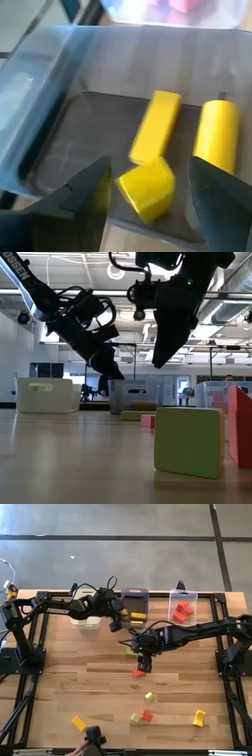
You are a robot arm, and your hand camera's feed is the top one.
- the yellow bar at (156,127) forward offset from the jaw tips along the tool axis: 9cm.
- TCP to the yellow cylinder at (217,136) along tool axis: 6cm.
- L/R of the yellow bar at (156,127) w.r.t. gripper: Right.
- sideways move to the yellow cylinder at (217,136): 5cm right.
